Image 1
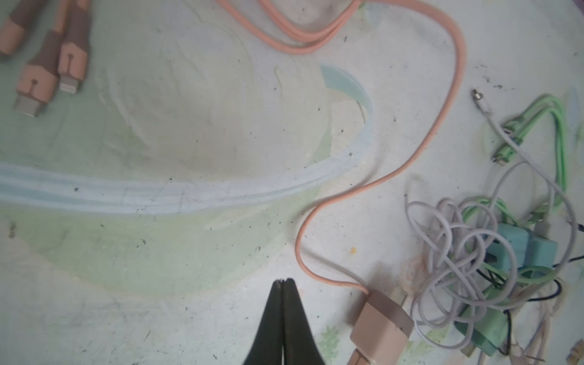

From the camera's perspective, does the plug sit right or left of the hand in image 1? Right.
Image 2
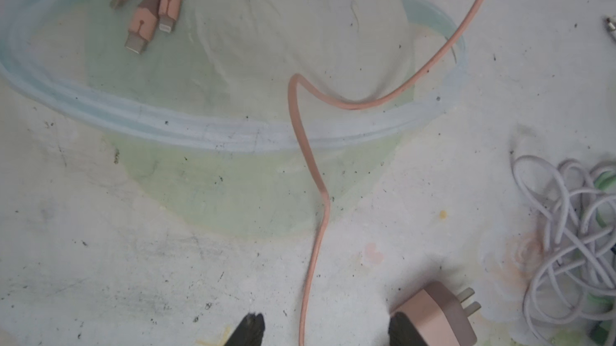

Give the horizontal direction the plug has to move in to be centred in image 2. Left.
